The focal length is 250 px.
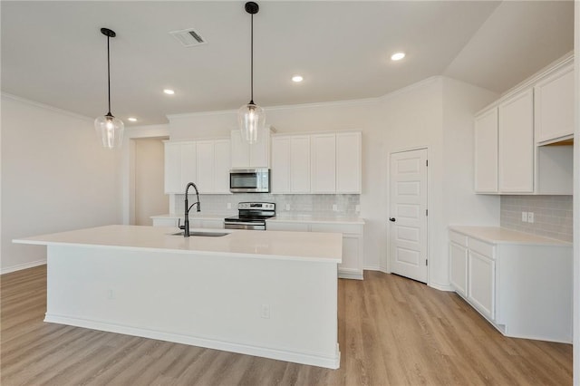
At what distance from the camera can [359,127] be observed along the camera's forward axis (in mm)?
4379

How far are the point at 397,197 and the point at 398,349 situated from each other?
240 cm

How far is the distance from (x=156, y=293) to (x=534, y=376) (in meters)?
3.11

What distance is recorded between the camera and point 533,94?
2.36 metres

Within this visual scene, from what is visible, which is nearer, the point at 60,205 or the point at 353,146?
the point at 353,146

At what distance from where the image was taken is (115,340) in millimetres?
2303

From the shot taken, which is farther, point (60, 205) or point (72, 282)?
point (60, 205)

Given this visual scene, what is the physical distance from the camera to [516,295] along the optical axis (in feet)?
7.78

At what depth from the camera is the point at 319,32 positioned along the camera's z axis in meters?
2.47

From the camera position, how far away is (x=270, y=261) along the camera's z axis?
207cm

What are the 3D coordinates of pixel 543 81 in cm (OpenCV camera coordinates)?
(227, -100, 224)

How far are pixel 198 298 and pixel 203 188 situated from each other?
2.86 m

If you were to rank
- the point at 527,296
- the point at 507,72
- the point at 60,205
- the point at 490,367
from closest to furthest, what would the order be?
1. the point at 490,367
2. the point at 527,296
3. the point at 507,72
4. the point at 60,205

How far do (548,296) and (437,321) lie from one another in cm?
97

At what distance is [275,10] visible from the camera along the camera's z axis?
216cm

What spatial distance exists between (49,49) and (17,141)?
2.49 meters

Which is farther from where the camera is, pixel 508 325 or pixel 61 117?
pixel 61 117

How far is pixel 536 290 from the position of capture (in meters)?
2.32

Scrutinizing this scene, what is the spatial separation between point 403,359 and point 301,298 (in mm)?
978

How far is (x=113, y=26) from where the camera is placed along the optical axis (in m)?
2.38

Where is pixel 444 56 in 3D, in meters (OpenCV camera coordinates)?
(1.83, -1.61, 2.96)

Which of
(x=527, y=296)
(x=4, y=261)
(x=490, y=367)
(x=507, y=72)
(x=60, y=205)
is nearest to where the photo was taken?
(x=490, y=367)

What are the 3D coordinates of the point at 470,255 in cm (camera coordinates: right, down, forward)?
(209, 73, 288)
